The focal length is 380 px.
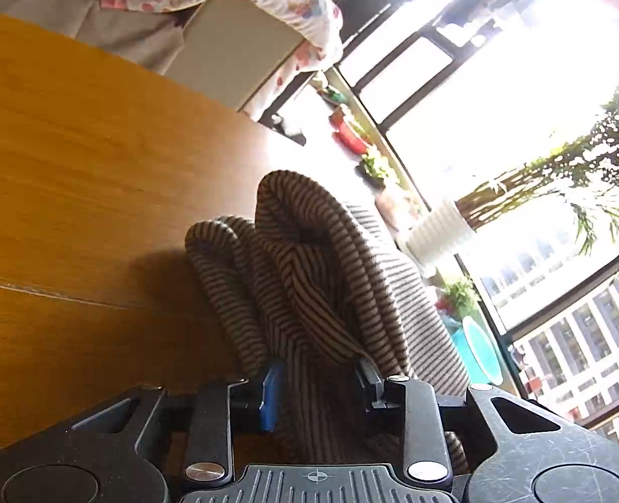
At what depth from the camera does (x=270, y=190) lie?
0.163m

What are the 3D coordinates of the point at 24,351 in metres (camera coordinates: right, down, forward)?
(-0.113, 0.037, 0.114)

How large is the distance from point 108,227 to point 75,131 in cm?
8.1

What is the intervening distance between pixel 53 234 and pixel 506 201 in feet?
6.465

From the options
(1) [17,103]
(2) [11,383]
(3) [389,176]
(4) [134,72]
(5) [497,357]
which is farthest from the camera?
(3) [389,176]

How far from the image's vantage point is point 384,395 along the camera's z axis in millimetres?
104

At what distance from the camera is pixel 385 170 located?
2.523 m

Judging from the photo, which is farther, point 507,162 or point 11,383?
point 507,162

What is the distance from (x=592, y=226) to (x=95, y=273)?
2.003 m

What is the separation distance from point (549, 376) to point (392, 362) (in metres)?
2.098

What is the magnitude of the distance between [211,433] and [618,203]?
2.144m

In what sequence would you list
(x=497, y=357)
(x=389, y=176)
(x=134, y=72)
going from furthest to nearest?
(x=389, y=176)
(x=497, y=357)
(x=134, y=72)

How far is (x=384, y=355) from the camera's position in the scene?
130mm

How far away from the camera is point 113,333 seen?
151mm

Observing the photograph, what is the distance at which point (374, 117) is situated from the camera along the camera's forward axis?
315.3 cm

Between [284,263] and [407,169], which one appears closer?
[284,263]

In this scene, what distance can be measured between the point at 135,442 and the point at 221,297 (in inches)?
4.46

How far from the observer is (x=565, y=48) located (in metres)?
1.769

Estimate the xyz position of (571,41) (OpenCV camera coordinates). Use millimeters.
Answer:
(1676, -1394, 1726)

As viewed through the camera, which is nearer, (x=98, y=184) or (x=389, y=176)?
(x=98, y=184)

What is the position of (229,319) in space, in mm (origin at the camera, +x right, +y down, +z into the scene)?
(-37, 31, 171)

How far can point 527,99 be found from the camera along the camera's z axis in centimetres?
208.0

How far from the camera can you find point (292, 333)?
0.489ft
